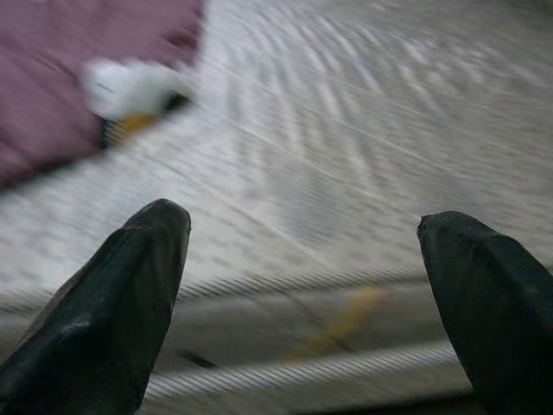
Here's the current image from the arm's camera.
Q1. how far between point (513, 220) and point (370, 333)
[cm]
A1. 18.5 cm

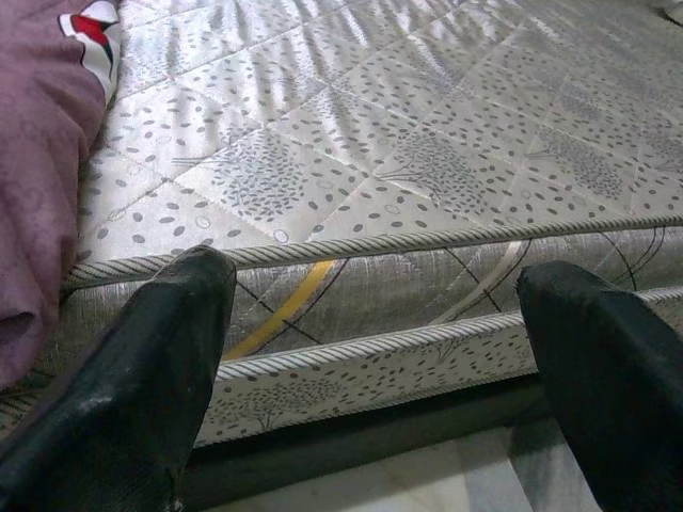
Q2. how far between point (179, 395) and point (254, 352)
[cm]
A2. 21.3 cm

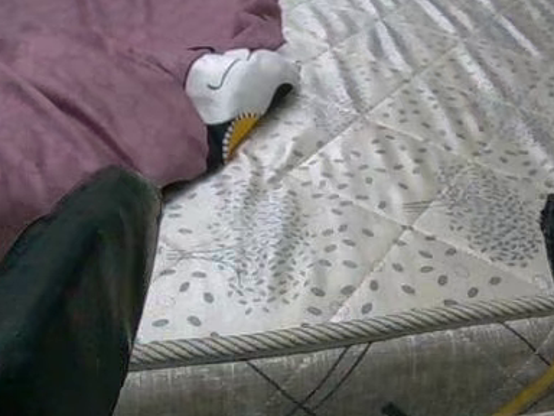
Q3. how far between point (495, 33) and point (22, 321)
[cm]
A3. 65.1 cm

